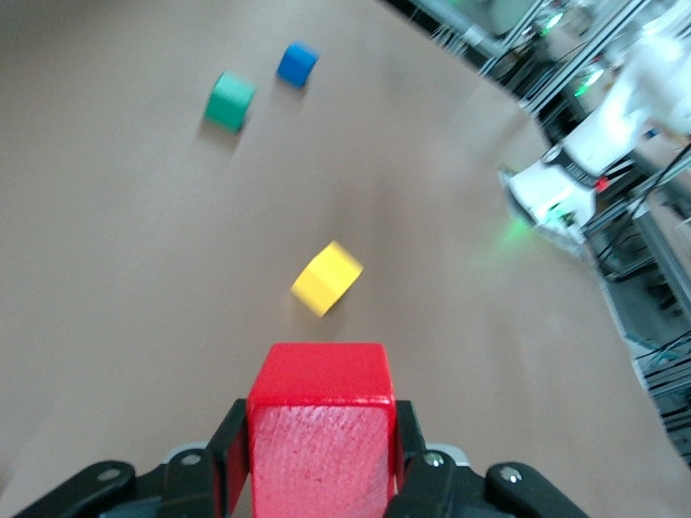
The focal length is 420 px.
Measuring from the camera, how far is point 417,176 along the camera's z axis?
2.609ft

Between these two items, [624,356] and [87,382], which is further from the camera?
[624,356]

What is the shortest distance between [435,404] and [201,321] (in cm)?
28.5

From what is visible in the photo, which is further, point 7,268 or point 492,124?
point 492,124

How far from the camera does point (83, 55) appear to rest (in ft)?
1.729

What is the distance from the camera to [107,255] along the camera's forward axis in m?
0.395

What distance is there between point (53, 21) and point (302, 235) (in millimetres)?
422

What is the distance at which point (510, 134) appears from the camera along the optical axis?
125.1 cm

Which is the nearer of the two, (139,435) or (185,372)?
(139,435)

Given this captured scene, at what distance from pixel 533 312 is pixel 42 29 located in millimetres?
824

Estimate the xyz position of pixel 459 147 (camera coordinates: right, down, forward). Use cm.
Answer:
(26.1, -27.4, 98.5)

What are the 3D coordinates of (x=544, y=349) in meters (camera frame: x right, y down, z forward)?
(0.319, 0.140, 0.678)

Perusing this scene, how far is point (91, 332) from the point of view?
34.9 centimetres

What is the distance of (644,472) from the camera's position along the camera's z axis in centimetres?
62.6

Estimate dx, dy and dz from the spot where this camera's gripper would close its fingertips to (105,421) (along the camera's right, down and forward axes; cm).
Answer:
(-17.6, 5.9, 15.4)

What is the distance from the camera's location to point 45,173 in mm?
409

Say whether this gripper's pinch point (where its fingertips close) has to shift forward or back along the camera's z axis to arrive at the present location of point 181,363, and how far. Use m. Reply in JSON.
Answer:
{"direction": "forward", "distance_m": 0.209}

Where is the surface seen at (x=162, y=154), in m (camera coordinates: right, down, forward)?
(-0.224, -0.131, 0.500)

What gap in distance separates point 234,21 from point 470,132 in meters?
0.623

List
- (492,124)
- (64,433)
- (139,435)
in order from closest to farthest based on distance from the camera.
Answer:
(64,433), (139,435), (492,124)

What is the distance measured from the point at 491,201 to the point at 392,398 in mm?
835

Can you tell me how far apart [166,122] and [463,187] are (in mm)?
580

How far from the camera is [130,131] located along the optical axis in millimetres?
496

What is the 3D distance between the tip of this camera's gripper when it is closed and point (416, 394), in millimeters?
348

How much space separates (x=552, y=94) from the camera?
150.8cm

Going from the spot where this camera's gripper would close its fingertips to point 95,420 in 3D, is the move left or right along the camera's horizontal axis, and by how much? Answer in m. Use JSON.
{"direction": "left", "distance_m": 0.182}

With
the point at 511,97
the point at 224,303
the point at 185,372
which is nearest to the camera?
the point at 185,372
